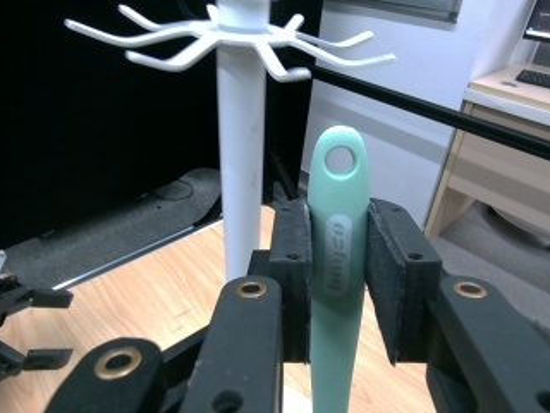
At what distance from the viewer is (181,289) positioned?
58.8 cm

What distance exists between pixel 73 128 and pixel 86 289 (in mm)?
942

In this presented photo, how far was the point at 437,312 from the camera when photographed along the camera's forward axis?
6.8 cm

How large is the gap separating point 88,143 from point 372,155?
1.124 m

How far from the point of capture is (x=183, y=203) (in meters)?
1.843

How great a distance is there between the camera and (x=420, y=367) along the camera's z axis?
485 millimetres

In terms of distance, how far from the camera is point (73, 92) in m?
1.274

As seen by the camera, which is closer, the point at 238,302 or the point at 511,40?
the point at 238,302

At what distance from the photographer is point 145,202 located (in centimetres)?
183.3

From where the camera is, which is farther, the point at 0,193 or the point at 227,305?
the point at 0,193

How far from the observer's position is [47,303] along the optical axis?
1.548ft

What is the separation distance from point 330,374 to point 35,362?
1.237ft

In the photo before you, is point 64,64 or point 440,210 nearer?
point 64,64

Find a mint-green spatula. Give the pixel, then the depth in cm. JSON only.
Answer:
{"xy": [337, 258], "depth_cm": 10.6}

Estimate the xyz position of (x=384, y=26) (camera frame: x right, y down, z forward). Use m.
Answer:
(0.406, -0.667, 1.351)

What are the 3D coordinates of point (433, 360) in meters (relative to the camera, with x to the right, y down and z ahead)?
(0.032, 0.031, 0.071)

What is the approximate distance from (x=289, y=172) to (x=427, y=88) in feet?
2.265

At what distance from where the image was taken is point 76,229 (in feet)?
5.364
